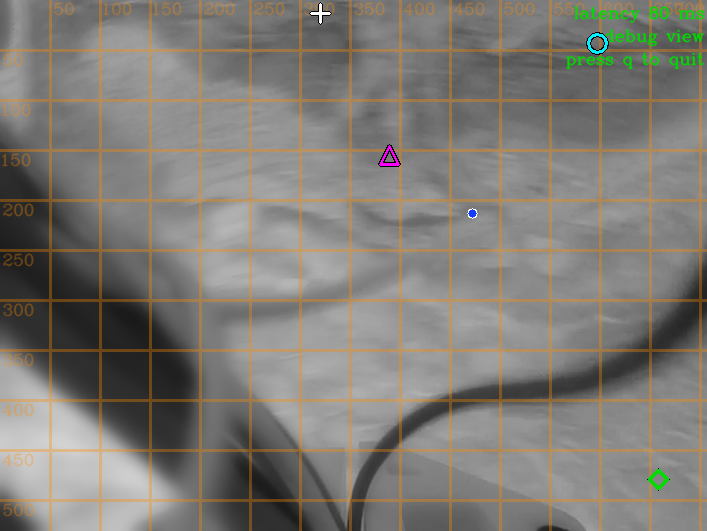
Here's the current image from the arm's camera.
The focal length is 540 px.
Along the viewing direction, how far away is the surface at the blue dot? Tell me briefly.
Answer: 18.3 cm.
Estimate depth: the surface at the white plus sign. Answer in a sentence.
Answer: I'd estimate 22.2 cm.
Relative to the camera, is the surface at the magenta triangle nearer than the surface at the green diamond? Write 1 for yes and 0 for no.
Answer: 0
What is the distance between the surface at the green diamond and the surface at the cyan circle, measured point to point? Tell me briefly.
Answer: roughly 13.4 cm
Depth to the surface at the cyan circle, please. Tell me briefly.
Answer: About 17.4 cm.
